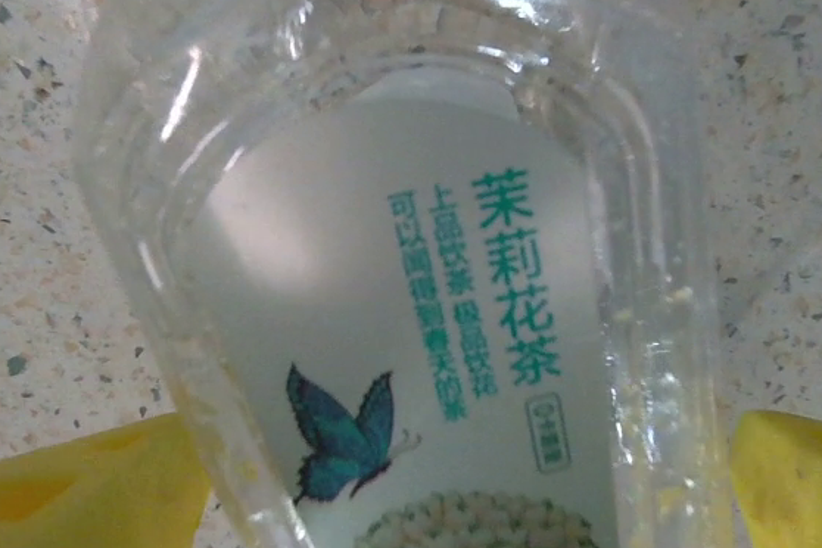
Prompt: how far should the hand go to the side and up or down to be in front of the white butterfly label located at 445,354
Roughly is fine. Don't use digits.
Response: left by two millimetres, up by forty-two millimetres

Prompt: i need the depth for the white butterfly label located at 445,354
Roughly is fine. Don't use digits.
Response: forty-six millimetres

